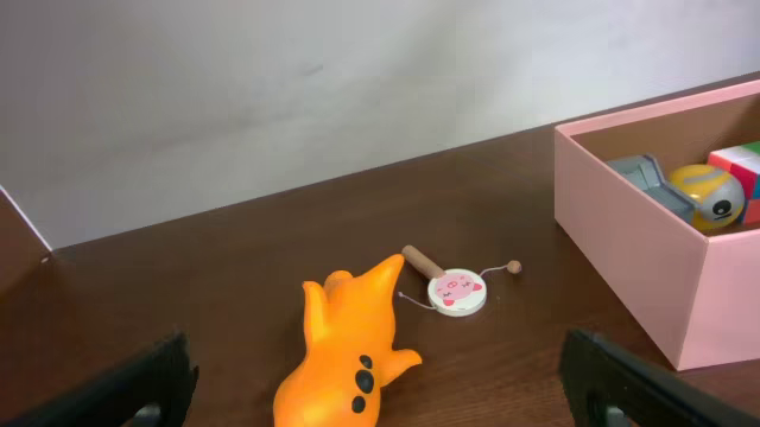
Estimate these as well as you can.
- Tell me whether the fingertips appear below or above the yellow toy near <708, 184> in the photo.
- In the photo, the fingertips are below the yellow toy near <708, 184>.
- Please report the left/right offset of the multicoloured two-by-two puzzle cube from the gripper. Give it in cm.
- 30.7 cm right.
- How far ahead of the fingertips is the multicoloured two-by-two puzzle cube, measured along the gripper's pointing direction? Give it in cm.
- Around 24.6 cm to go.
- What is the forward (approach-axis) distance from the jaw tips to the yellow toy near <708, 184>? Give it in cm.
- 21.9 cm more.
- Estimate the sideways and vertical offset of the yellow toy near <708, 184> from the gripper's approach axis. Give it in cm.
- Move the gripper 26.6 cm right and 4.2 cm down.
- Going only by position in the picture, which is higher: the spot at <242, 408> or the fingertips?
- The fingertips are higher in the picture.
